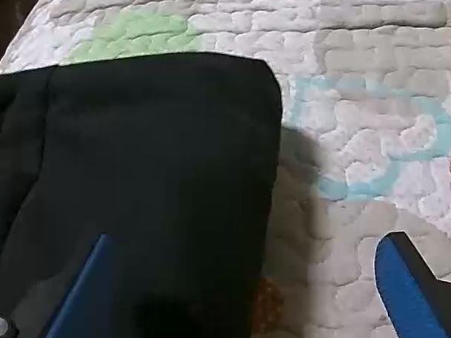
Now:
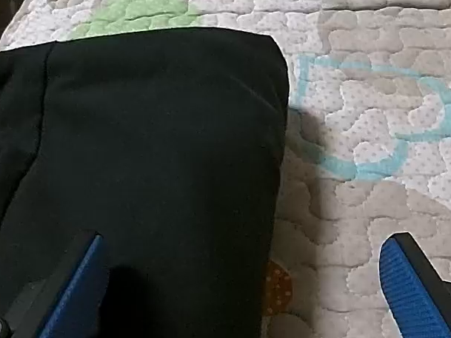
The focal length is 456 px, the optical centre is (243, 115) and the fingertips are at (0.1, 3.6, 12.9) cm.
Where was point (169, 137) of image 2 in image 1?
[165, 163]
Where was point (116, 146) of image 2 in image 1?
[114, 171]
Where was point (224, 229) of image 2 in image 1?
[216, 252]
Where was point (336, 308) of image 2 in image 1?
[326, 324]
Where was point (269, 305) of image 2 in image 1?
[260, 321]
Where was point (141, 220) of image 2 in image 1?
[137, 242]
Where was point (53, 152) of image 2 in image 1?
[54, 174]
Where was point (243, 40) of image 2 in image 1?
[236, 64]
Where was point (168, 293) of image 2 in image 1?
[162, 307]
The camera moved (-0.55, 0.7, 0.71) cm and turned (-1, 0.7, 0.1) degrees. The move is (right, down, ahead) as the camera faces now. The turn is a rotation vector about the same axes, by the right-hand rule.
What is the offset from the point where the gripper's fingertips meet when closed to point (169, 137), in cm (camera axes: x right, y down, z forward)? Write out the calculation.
Same point in image 1: (165, 163)
Lens distortion: small
Corrected for the turn = (165, 163) rotated by (1, -0.7, -0.1) degrees = (159, 155)
Parallax in y = 155 - 137 = 18 px
Pixels from centre = 155 - 115 = 40 px
Depth = (focal length · move down - pixels from centre · move ahead) / parallax = (456 · 0.7 - 40 · 0.71) / 18 = (319.2 - 28.4) / 18 = 290.8 / 18 = 16.2 cm
Right of the camera = (x - centre x) · depth / focal length = (169 - 243) · 16.2 / 456 = -2.6 cm
Down from the camera = (y - centre y) · depth / focal length = (137 - 115) · 16.2 / 456 = 0.8 cm
Offset = (right, down, depth) - fingertips = (-2.6, 0.8, 16.2) - (0.1, 3.6, 12.9) = (-2.7, -2.8, 3.3) cm
Would closing now pinch that exact spot? no
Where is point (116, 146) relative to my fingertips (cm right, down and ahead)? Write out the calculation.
Same point in image 1: (114, 171)
Lens distortion: too large to triangulate
Estimated depth ≈ 16.2 cm
Right of the camera ≈ -4.7 cm
Down from the camera ≈ 1.1 cm
Offset = (right, down, depth) - fingertips = (-4.7, 1.1, 16.2) - (0.1, 3.6, 12.9) = (-4.8, -2.5, 3.3) cm
Would closing now pinch that exact spot? no
